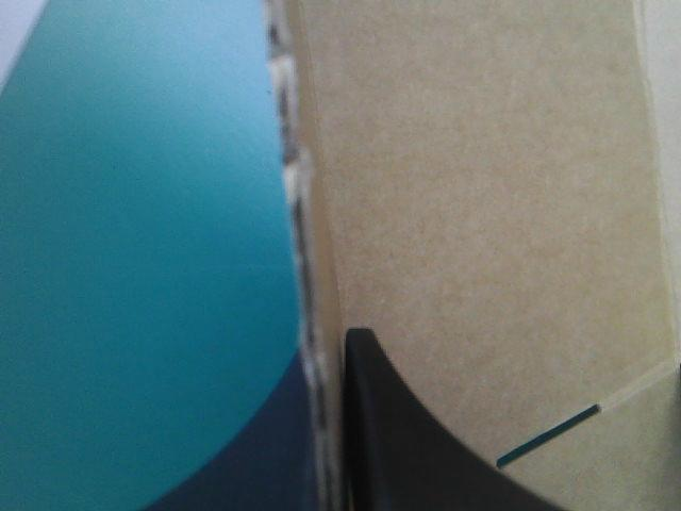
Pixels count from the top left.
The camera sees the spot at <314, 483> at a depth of 6.3cm.
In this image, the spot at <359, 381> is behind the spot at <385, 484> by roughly 2.9cm.
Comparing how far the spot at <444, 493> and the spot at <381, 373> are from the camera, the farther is the spot at <381, 373>.
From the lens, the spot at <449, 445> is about 7.3cm away.
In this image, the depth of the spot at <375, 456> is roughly 7.1cm.
